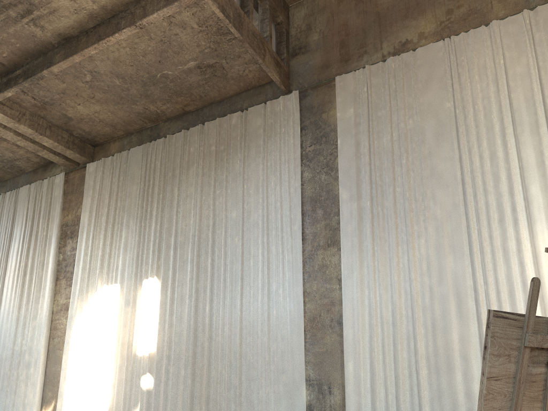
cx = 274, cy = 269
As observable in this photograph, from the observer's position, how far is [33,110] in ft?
44.7

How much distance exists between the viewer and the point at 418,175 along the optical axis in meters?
9.61

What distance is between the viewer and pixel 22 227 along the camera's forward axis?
16294 mm

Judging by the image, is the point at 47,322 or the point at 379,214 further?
the point at 47,322

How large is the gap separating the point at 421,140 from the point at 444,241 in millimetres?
2260

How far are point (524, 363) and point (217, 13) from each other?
9.75 m

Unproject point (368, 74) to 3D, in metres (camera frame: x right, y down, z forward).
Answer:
(2.15, -4.43, 10.70)

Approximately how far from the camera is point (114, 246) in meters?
13.7

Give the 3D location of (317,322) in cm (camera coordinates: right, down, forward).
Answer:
(94, 115, 1010)

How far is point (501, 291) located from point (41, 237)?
1378cm

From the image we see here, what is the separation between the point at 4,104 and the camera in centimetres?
1298

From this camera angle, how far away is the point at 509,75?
9.15 metres

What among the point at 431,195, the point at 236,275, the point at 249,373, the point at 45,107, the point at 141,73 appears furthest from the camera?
the point at 45,107

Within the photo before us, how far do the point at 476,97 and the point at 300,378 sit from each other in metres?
6.70

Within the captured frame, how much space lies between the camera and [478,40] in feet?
31.6

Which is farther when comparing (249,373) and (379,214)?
(249,373)

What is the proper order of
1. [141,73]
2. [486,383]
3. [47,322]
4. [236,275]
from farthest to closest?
[47,322] > [141,73] > [236,275] > [486,383]

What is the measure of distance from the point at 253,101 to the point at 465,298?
757 cm

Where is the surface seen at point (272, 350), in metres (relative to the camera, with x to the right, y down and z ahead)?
(-0.04, 1.78, 10.32)

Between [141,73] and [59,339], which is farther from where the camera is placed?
[59,339]

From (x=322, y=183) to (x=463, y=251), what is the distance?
3.60 meters

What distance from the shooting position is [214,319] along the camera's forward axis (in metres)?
11.2

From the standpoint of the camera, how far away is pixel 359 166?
10.4 meters
